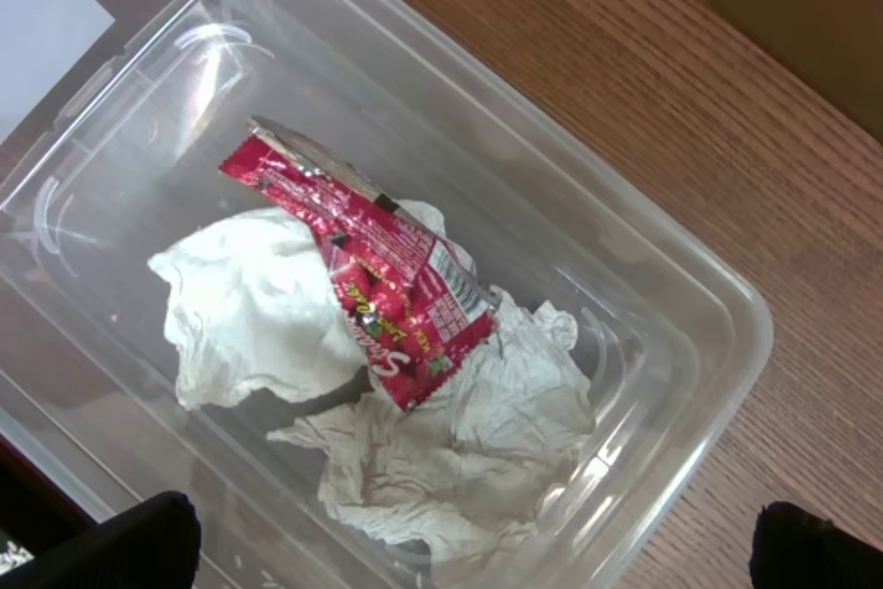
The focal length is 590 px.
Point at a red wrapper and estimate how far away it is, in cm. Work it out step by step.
Location: (413, 300)
Edges: (275, 126), (456, 368)
Size in the image = sqrt((456 - 275)^2 + (368 - 126)^2) = 302 px
True size: about 12.5 cm
Distance = focal length * true size / size in the image = 590 * 12.5 / 302 = 24.4 cm
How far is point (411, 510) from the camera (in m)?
0.25
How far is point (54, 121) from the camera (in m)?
0.29
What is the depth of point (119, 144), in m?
0.29
